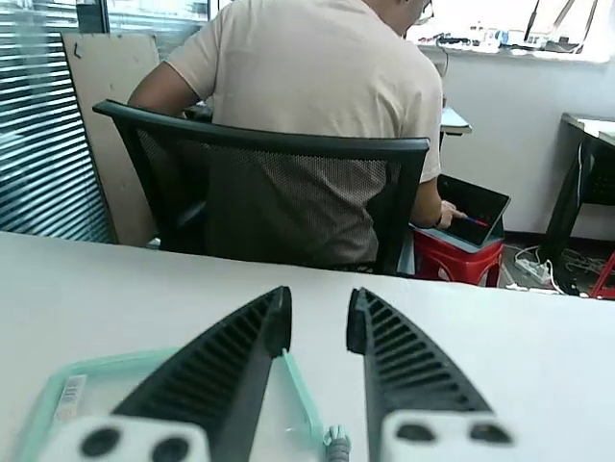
Any idea how far point (488, 73) is from point (150, 426)? Report lengths in centimetres. No need to be exact. Format: JSON Answer: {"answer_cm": 223}
Any idea how far point (327, 128) is from point (356, 182)? Report lengths in centimetres. No need to be exact. Format: JSON Answer: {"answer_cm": 10}
Any idea how far point (18, 374) is from point (240, 35)? Report lengths in centimetres. No need to be exact. Format: JSON Answer: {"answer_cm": 53}
Can you see whether point (240, 35) or point (179, 265) is farther from the camera? Format: JSON Answer: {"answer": "point (240, 35)"}
How far away from the viewer does point (327, 128) sit? Report lengths in centimetres. No need to be exact. Format: JSON Answer: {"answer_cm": 66}
How far into the scene is point (488, 73), counting from the camera? Report lengths in centimetres. No need to be exact. Format: JSON Answer: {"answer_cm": 200}
Estimate the distance between the camera and point (150, 426). Report lengths in centimetres. No need to be exact. Format: JSON Answer: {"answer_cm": 7}
